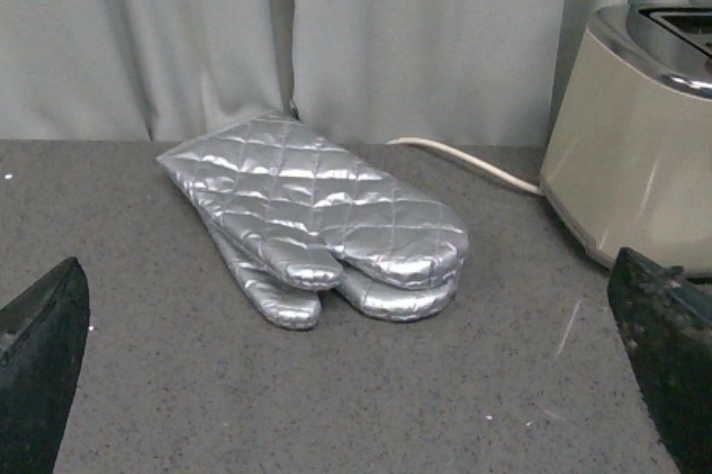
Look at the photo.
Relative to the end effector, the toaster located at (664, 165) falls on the right.
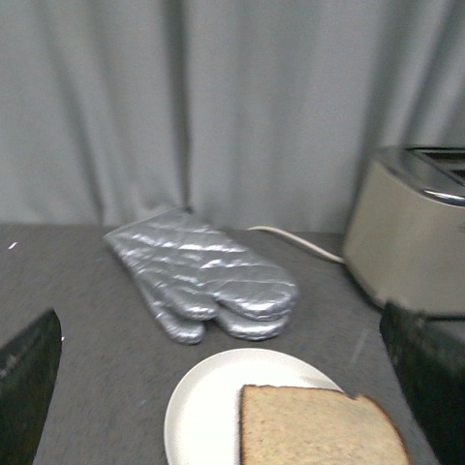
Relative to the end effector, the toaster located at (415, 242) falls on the right.
